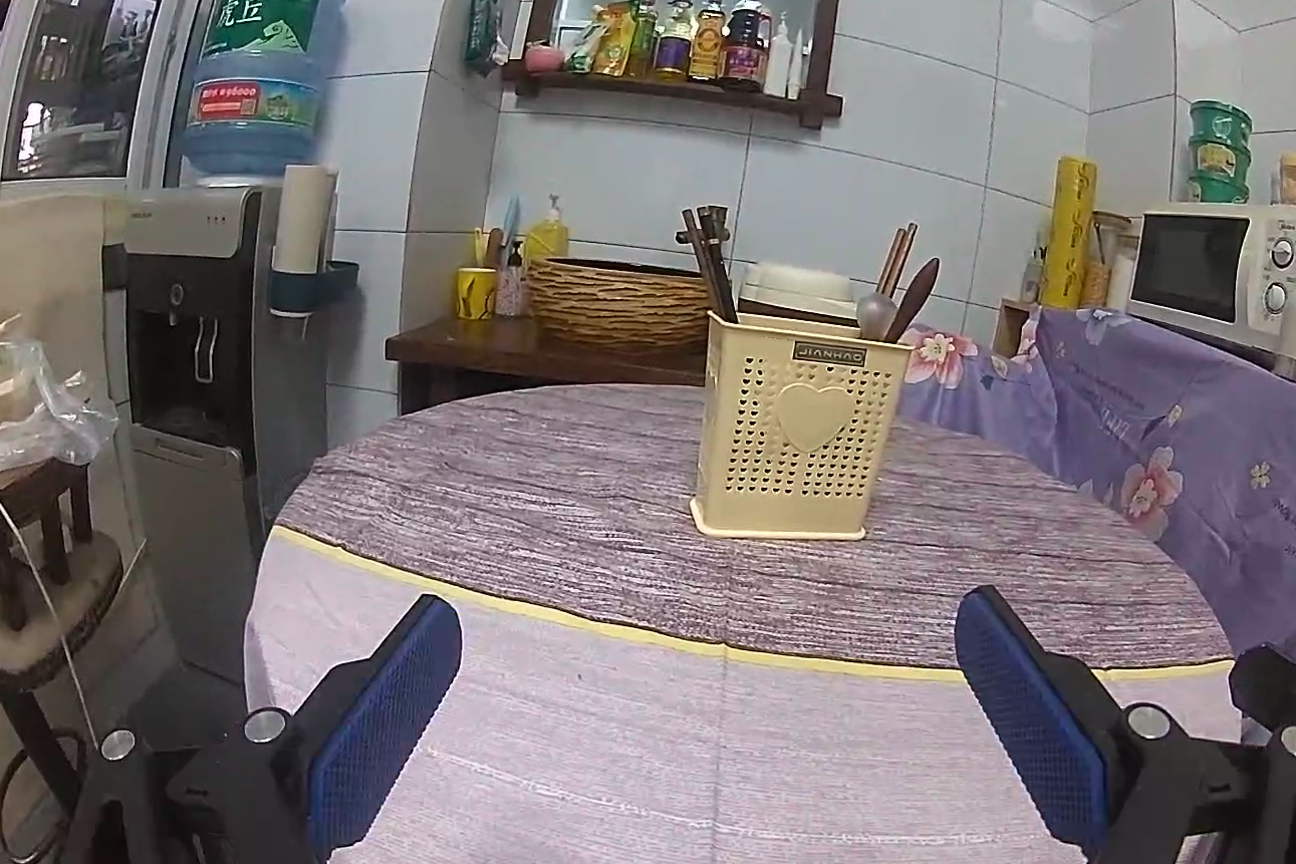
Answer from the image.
**Question:** For the quickest grab of the microwave at x=1217, y=269, should the gripper parked at the right or left edge of the picture be used?
**Answer:** right

**Question:** If the robot shifts sideways to the camera's left, does it go toward or away from the microwave at x=1217, y=269?
**Answer:** away from

